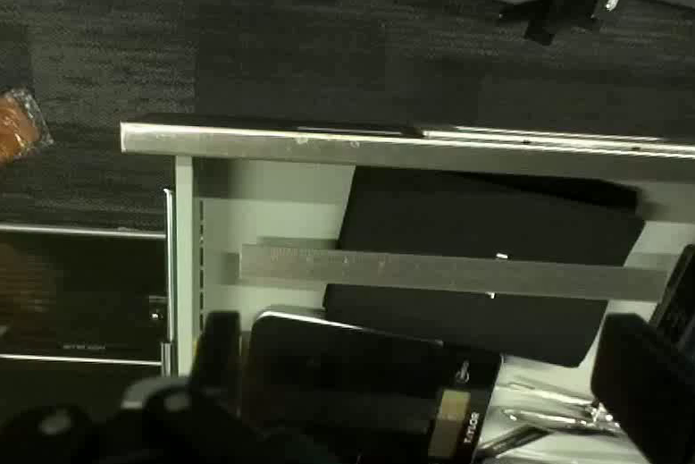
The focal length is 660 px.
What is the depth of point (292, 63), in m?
1.252
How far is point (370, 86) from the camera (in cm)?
126.4
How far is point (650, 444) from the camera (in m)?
0.137
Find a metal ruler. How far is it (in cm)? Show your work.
Location: (269, 262)
Endpoints: (240, 260), (664, 286)
Apparent size = √((664 − 240)² + (286 − 260)²) = 425 px
Physical size ≈ 31.7 cm
Distance = focal length × physical size / apparent size = 660 × 31.7 / 425 = 49.2 cm
